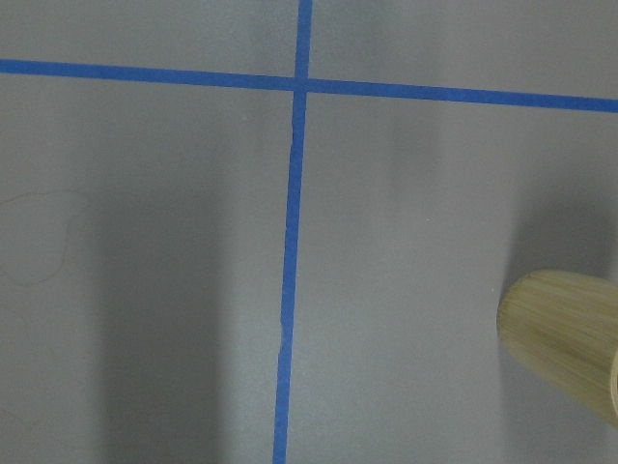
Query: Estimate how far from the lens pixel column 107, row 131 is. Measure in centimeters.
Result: Relative to the camera, pixel column 107, row 131 sits at a depth of 33.5 cm.
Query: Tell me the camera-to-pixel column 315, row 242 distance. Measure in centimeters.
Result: From where the picture was taken, pixel column 315, row 242 is about 34.5 cm away.
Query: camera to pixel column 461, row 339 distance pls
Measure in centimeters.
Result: The camera is separated from pixel column 461, row 339 by 35.3 cm.
